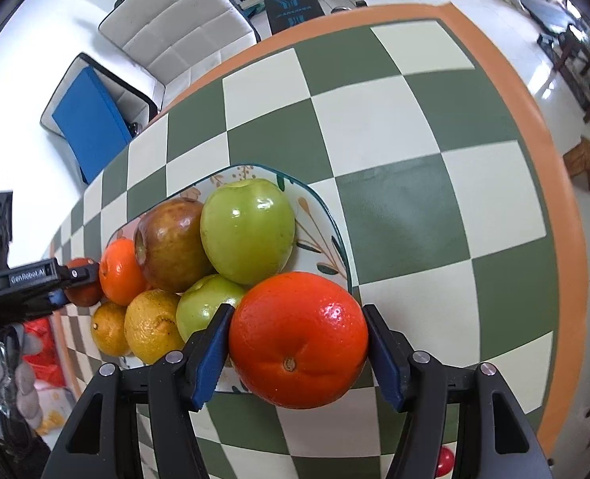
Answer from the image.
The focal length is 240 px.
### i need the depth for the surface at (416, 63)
14.4 cm

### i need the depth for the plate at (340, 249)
12.8 cm

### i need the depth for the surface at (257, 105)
18.9 cm

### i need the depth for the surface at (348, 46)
16.5 cm

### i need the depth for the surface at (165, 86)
70.5 cm

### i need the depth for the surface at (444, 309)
13.1 cm

